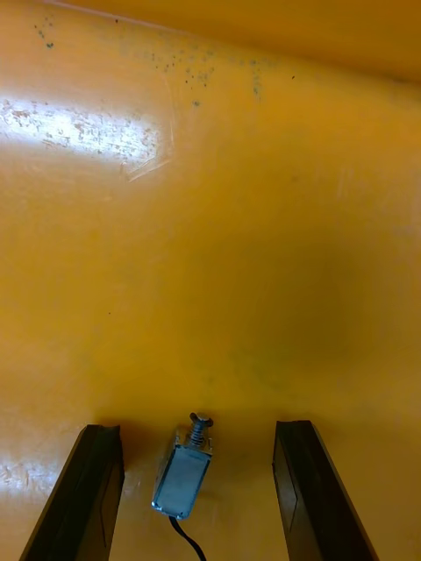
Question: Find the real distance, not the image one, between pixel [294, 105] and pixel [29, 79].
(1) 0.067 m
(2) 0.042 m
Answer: 1

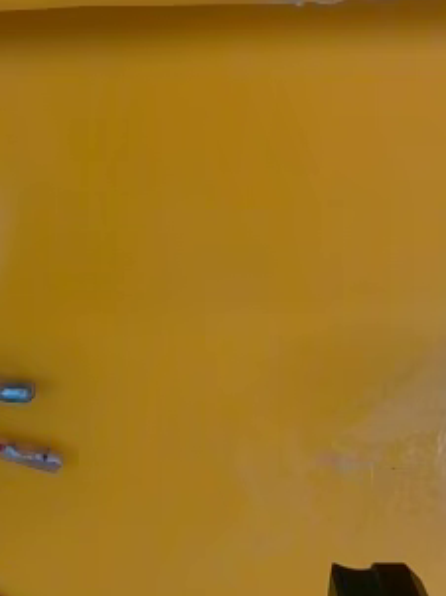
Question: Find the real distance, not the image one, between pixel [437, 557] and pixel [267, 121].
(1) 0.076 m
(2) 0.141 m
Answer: 2

